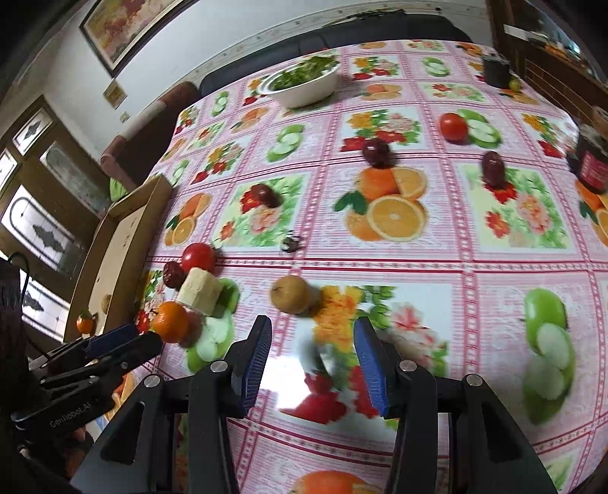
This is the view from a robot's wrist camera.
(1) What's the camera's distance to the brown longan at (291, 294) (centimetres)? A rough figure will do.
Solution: Maybe 14 cm.
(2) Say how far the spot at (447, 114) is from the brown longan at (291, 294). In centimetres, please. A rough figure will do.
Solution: ~23 cm
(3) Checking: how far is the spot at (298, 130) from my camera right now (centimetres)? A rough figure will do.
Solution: I'd say 29 cm.
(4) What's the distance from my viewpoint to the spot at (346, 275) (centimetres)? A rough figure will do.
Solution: It's roughly 16 cm from the lens.
